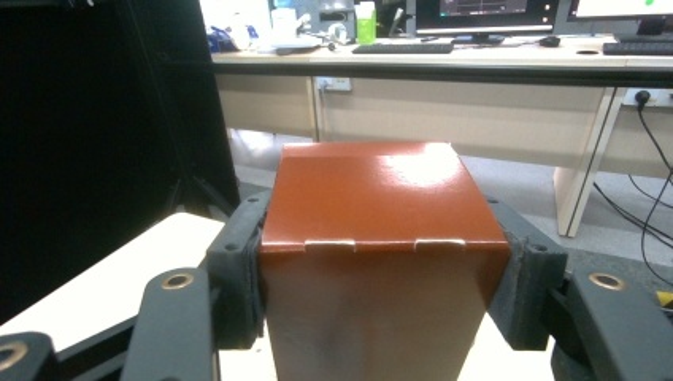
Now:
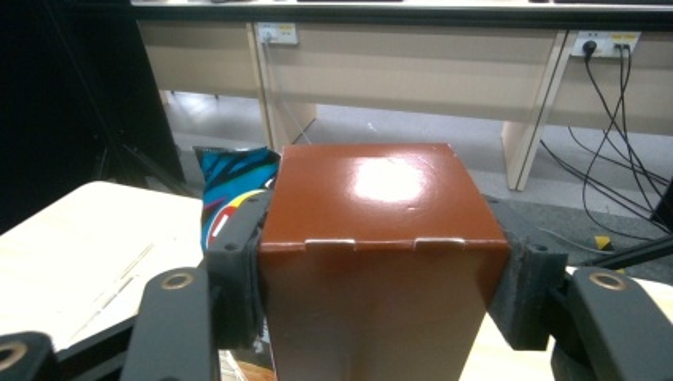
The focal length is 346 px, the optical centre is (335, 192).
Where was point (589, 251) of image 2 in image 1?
hidden
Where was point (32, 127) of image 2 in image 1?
[125, 160]
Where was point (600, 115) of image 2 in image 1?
[657, 163]
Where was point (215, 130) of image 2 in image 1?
[270, 164]
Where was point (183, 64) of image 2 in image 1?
[248, 106]
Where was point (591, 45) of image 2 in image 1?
[644, 95]
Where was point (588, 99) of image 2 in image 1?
[642, 147]
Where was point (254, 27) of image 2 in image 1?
[313, 77]
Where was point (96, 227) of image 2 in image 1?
[181, 250]
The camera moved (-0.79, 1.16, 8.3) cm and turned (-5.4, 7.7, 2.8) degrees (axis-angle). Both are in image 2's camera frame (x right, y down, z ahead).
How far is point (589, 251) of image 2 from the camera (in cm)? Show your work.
In image 1: hidden, so can't triangulate
Depth by eye ≈ 124.5 cm
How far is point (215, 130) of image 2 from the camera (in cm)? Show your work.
In image 1: (270, 164)
Lens distortion: small
Corrected for the turn = (270, 164) rotated by (5.4, -7.7, -2.8) degrees = (217, 134)
Disparity in y = 134 − 130 = 4 px, too small to triangulate
Depth by eye ≈ 213.7 cm
